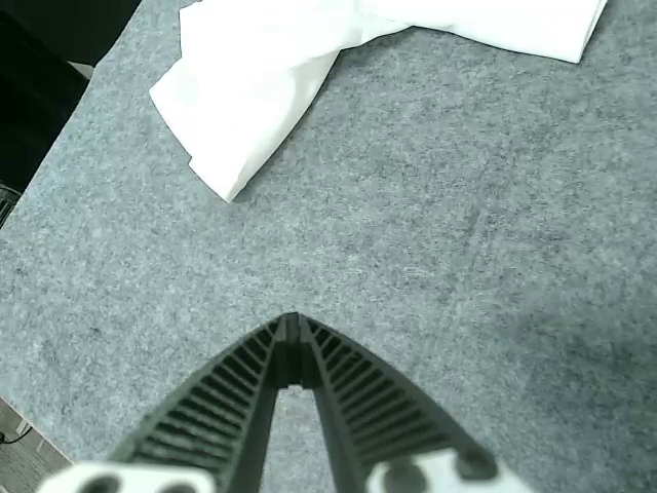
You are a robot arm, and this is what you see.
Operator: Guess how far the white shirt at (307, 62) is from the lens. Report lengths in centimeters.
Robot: 30.9 cm.
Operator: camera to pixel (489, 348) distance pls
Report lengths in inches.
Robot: 9.4 in.
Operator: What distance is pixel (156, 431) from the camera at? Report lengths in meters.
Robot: 0.089 m.
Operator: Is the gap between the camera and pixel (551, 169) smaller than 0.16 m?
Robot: No.
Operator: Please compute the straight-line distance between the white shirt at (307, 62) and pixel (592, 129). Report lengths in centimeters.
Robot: 17.8 cm.
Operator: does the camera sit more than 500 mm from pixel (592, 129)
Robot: No.
